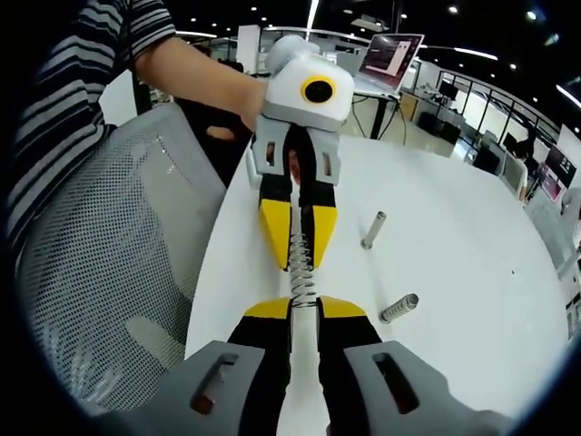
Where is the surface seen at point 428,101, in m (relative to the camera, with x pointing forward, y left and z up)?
(3.152, -3.044, 2.684)

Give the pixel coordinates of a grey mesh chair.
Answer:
(119, 255)

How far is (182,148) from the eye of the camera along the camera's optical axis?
0.727 feet

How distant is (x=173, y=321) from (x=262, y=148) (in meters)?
0.21

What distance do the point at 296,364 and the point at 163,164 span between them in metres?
0.27

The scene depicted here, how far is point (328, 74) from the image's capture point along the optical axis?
0.12m

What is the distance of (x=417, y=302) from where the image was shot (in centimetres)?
13.4

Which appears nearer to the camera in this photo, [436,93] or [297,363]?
[297,363]

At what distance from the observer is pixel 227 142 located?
0.88 m

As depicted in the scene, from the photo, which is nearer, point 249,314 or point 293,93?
point 249,314

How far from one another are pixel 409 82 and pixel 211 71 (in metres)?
5.75

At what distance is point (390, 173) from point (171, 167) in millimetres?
419

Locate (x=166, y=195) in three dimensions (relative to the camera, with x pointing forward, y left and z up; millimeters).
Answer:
(196, 162, 24)

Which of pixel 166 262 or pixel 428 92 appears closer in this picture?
pixel 166 262

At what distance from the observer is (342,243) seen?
9.64 inches

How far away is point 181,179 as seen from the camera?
0.722 ft

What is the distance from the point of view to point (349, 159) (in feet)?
1.36

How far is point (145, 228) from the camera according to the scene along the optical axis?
16.4cm
